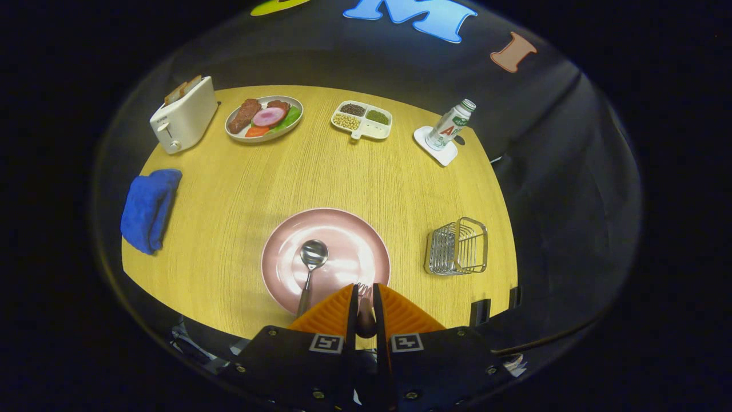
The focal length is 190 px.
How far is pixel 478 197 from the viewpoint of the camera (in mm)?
446

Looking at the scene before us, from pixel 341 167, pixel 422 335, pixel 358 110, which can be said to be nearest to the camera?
pixel 422 335

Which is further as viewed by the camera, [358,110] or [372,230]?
[358,110]

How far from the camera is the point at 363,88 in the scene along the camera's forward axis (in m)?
0.49

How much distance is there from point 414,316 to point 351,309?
1.50 inches

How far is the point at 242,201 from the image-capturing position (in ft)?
0.86

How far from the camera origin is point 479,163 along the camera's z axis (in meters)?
0.53

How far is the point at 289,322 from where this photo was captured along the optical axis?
213 mm

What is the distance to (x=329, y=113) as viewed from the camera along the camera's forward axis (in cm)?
41.7

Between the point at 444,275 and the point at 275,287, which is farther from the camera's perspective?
the point at 444,275

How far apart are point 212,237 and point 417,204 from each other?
1.258 feet

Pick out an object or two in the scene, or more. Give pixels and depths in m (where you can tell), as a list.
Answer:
- food plate [264, 118]: 0.315 m
- white toaster [183, 114]
- folded blue cloth [147, 209]
- coaster [444, 157]: 0.457 m
- wire cutlery holder [458, 247]
- metal spoon [312, 260]: 0.253 m

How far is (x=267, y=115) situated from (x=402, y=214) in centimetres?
38.8

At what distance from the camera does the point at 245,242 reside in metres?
0.24

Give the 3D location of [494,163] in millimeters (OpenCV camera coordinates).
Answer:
(630, -291, 759)

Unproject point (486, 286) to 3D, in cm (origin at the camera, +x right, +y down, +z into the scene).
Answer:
(27.1, 19.3, 33.9)

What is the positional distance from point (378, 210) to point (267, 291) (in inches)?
9.46

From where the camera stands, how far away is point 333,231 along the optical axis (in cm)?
28.2
